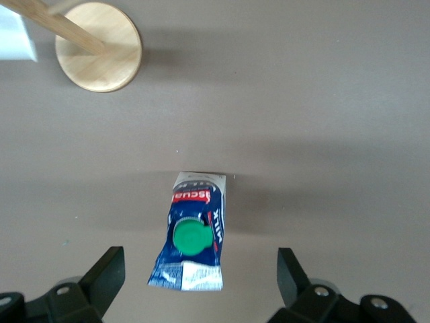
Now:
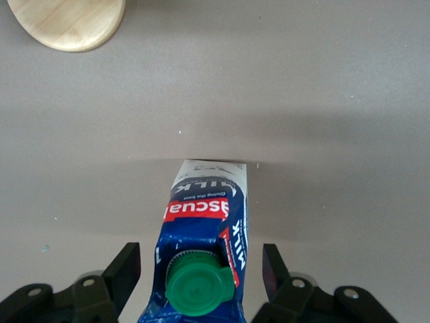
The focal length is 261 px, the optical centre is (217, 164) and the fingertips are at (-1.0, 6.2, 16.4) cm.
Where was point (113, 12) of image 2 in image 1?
[132, 66]
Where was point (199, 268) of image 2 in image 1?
[193, 226]
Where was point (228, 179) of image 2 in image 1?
[211, 182]
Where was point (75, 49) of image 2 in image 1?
[103, 90]
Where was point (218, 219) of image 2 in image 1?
[204, 202]
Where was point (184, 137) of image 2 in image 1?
[180, 155]
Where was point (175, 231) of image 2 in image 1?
[179, 207]
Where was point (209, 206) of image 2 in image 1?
[199, 194]
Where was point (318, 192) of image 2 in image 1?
[279, 197]
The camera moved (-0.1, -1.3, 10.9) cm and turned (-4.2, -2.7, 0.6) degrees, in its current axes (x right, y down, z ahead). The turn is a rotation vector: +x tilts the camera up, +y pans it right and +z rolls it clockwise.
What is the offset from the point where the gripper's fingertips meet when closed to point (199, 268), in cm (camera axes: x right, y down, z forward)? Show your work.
Match in image 1: (193, 226)
Lens distortion: small
Without the rotation = (193, 226) rotated by (4.2, 2.7, -0.6) degrees = (206, 206)
Disparity in y = 206 − 268 = -62 px
Pixels from centre = 206 − 164 = 42 px
Depth = (focal length × move down − pixels from centre × move ahead) / disparity = (261 × (-1.3) − 42 × 10.9) / (-62) = (-339.3 − 457.8) / (-62) = -797.1 / (-62) = 12.9 cm
Right of the camera = (x − centre x) × depth / focal length = (199 − 217) × 12.9 / 261 = -0.9 cm
Down from the camera = (y − centre y) × depth / focal length = (268 − 164) × 12.9 / 261 = 5.1 cm
Offset = (right, down, depth) − fingertips = (-0.9, 5.1, 12.9) − (-1.0, 6.2, 16.4) = (0.1, -1.1, -3.5) cm
Would the fingertips close on that exact spot? maybe
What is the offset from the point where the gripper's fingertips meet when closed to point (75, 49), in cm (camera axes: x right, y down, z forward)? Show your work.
Match in image 1: (103, 90)
Lens distortion: small
Without the rotation = (103, 90) rotated by (4.2, 2.7, -0.6) degrees = (114, 72)
Disparity in x = 114 − 75 = 39 px
Pixels from centre = 114 − 217 = -103 px
Depth = (focal length × move right − pixels from centre × move ahead) / disparity = (261 × (-0.1) − (-103) × 10.9) / 39 = (-26.1 − (-1122.7)) / 39 = 1096.6 / 39 = 28.1 cm
Right of the camera ≈ -15.4 cm
Down from the camera ≈ -12.5 cm
Offset = (right, down, depth) − fingertips = (-15.4, -12.5, 28.1) − (-1.0, 6.2, 16.4) = (-14.4, -18.7, 11.7) cm
Would the fingertips close on that exact spot? no
